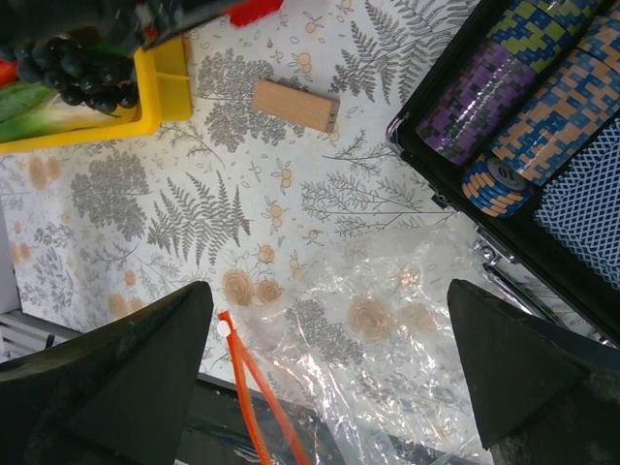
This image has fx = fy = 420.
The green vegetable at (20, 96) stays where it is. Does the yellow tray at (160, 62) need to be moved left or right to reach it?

left

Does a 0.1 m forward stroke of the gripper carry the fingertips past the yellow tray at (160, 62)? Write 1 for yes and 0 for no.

0

